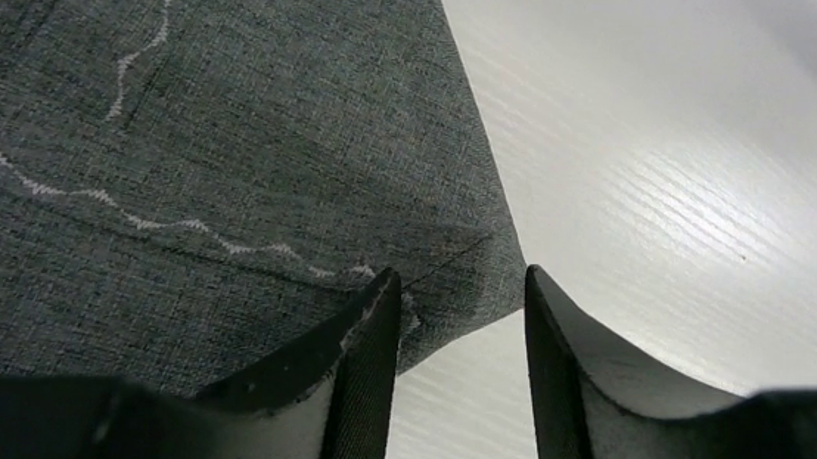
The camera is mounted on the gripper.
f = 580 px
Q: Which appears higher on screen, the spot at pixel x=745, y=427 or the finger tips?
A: The finger tips.
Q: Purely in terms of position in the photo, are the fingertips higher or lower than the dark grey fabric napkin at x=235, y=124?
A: Lower.
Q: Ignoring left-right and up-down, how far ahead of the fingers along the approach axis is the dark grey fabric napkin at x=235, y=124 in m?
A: 0.033 m.
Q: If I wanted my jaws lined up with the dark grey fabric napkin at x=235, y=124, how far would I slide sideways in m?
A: Left: 0.059 m.
